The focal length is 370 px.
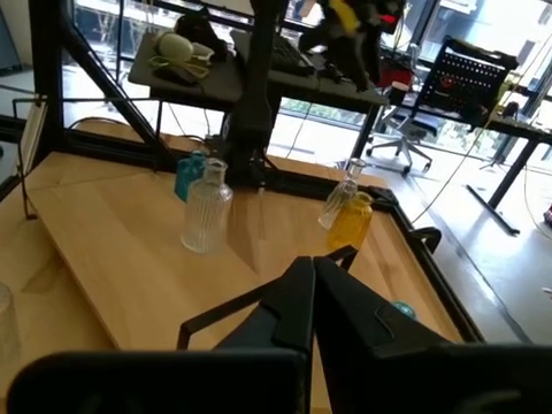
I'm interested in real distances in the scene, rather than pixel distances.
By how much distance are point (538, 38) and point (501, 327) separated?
3.021 metres

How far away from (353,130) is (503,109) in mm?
1360

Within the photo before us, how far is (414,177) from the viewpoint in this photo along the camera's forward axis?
345.6 cm

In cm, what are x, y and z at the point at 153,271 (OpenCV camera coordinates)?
(-15.4, 8.2, 47.0)

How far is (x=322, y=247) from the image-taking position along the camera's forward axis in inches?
26.96

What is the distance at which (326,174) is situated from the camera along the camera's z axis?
3.122 feet

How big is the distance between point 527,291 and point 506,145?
92.97 inches

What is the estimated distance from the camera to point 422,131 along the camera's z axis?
11.816 ft

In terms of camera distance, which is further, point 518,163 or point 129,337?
point 518,163

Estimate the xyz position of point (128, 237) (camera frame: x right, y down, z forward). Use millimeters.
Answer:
(-202, 42, 511)

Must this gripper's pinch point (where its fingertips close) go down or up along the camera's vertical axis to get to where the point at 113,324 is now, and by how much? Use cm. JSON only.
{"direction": "down", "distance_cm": 10.6}

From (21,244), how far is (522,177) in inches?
177.26

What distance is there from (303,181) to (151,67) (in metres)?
0.602

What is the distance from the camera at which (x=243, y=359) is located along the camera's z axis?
0.114ft

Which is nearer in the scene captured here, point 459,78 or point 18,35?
point 459,78

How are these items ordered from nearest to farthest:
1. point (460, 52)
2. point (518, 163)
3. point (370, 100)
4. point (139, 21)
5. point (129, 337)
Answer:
point (129, 337), point (370, 100), point (460, 52), point (518, 163), point (139, 21)

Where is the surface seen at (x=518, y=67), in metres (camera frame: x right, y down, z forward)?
(1.454, -0.839, 2.205)

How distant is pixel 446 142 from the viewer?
13.062 feet

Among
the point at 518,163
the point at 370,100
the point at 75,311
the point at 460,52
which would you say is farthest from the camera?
the point at 518,163

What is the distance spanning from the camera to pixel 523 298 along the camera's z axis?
2262 millimetres

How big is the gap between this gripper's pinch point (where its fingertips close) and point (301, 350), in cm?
5.2

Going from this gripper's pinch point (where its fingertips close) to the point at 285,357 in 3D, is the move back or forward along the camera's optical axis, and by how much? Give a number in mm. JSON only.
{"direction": "back", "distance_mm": 74}

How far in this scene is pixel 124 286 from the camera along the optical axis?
1.437 ft

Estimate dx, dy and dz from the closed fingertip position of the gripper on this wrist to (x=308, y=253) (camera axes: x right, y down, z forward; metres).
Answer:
(0.047, 0.064, 0.551)

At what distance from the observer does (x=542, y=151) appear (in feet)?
13.104

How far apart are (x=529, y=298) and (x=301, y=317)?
2.762 meters

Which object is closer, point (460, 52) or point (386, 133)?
point (460, 52)
